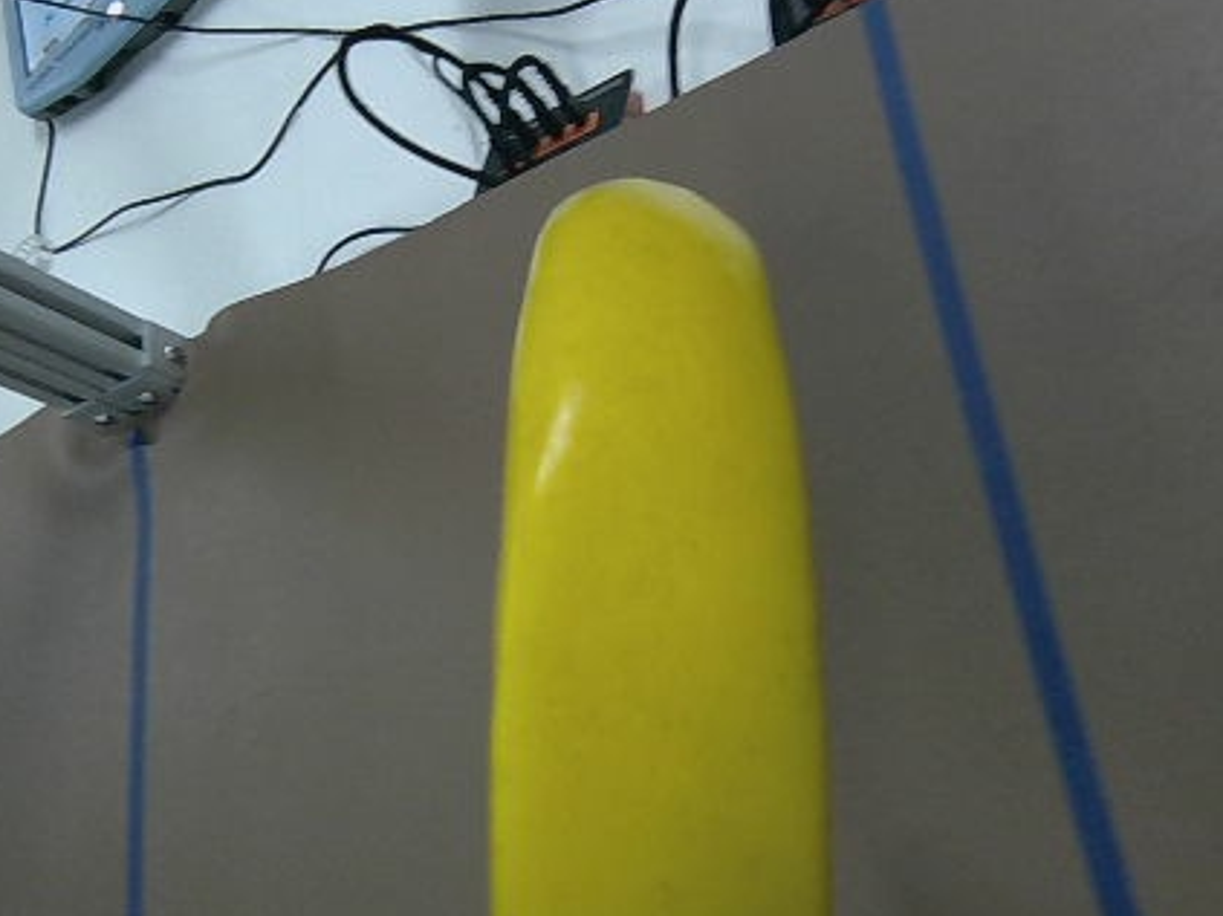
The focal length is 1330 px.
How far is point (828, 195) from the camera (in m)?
0.485
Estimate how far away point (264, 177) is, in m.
0.903
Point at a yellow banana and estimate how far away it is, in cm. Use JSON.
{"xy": [660, 833], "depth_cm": 12.1}
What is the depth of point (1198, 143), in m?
0.405
